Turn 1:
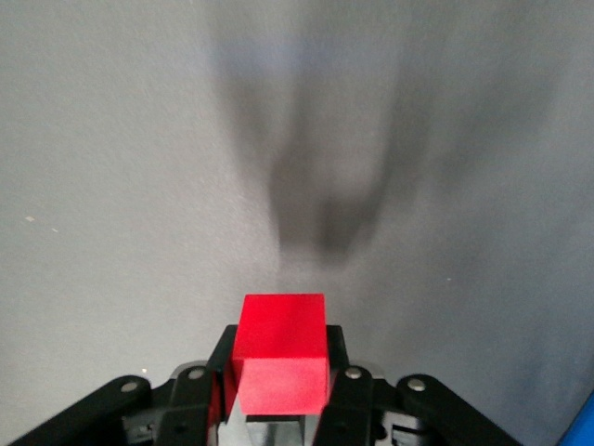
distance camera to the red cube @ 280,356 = 4.9 inches.
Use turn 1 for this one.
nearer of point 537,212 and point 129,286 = Point 537,212.
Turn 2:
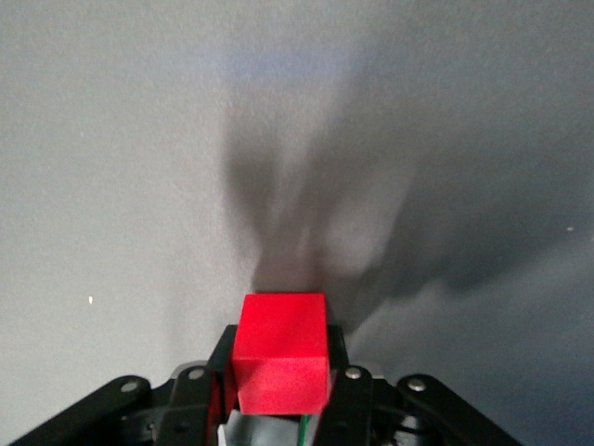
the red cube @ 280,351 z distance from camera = 5.0 inches.
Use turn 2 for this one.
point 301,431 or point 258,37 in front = Point 258,37.
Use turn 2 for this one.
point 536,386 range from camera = 6.7 inches.
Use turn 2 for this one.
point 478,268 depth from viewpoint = 5.7 inches.
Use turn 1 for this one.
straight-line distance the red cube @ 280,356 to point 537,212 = 5.8 inches.
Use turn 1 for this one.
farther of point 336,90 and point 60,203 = Point 60,203.
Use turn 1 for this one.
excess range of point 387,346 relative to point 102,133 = 2.7 inches.
